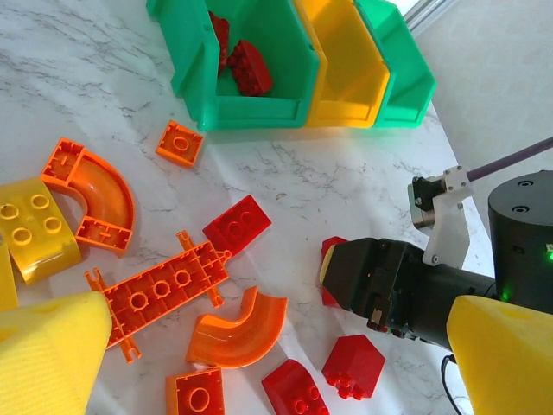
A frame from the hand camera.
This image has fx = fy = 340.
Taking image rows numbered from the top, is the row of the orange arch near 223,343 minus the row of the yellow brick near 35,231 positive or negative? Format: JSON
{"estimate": "positive"}
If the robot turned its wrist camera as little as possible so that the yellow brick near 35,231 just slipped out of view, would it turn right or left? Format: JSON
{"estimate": "right"}
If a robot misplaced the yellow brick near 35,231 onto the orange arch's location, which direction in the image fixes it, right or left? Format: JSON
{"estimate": "left"}
